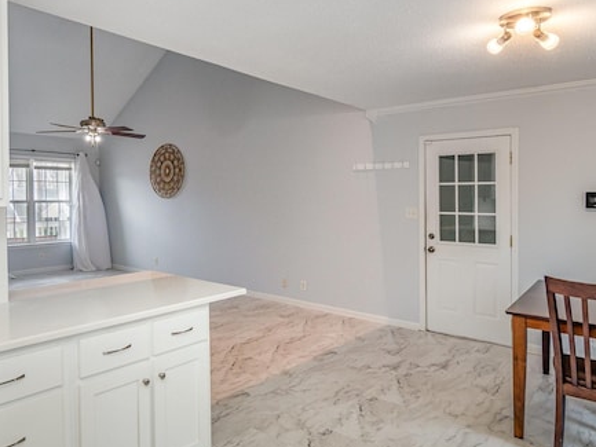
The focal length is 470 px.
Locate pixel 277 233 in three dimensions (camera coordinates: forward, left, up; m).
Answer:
(5.94, 0.27, -0.11)

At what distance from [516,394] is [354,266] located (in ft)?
8.48

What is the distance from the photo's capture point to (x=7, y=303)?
2.09m

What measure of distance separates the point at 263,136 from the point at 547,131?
123 inches

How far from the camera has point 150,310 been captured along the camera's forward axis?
2028 mm

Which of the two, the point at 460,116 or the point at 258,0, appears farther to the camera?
the point at 460,116

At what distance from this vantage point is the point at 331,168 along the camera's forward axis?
5431mm

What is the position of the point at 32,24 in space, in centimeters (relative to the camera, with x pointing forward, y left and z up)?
(560, 336, 252)

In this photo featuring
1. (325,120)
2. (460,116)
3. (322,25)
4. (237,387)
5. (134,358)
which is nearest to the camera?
(134,358)

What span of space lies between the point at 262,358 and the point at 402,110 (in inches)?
109

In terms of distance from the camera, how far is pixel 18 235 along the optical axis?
24.8 feet

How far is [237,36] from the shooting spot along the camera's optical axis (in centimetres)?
261

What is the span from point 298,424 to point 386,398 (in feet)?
2.40

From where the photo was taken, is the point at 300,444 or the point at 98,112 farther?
the point at 98,112

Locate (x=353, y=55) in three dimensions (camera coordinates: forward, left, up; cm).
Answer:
(306, -35, 109)

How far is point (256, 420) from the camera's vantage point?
2995mm

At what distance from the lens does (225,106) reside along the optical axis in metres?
6.32

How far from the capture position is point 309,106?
18.1 feet

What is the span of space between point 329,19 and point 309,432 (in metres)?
2.34

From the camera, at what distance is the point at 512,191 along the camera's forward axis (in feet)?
14.3

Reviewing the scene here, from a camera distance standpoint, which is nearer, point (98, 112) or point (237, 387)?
point (237, 387)

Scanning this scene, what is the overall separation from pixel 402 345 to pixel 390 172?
1721 millimetres

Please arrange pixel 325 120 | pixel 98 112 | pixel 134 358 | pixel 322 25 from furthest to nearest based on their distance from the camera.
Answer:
1. pixel 98 112
2. pixel 325 120
3. pixel 322 25
4. pixel 134 358
